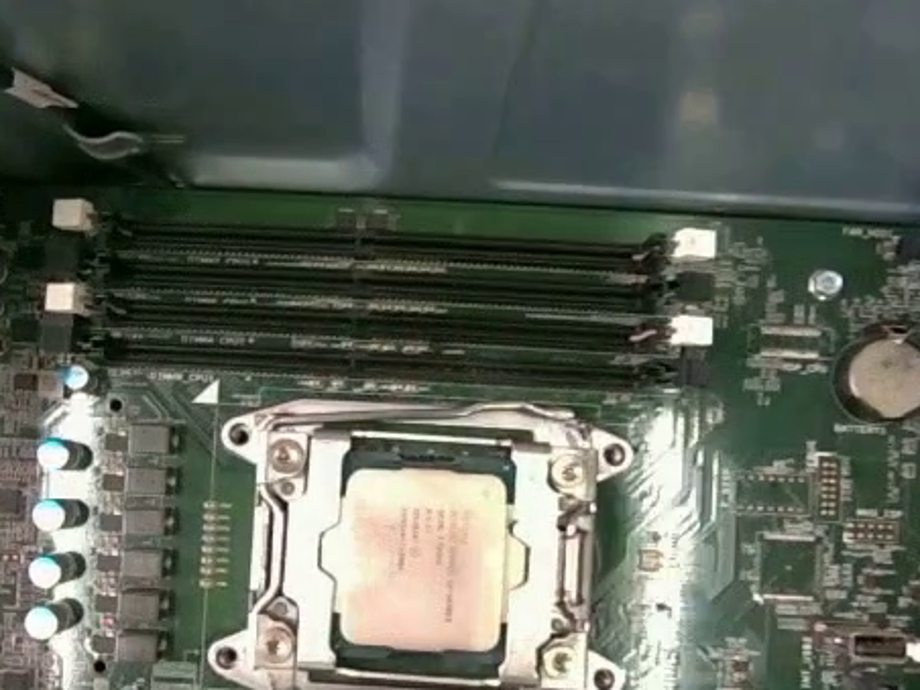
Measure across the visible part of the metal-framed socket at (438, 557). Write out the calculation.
True size: about 8.3 cm
Endpoints: (252, 551), (592, 563)
Size in pixels = sqrt((592 - 252)^2 + (563 - 551)^2) = 340 px
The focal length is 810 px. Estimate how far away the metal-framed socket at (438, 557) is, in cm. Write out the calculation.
Distance = focal length * true size / size in pixels = 810 * 8.3 / 340 = 19.8 cm
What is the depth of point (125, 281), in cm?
20.1
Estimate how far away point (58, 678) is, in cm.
20.2
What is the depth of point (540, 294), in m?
0.201
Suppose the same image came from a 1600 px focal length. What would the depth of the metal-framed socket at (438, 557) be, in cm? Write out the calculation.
Distance = focal length * true size / size in pixels = 1600 * 8.3 / 340 = 39.1 cm
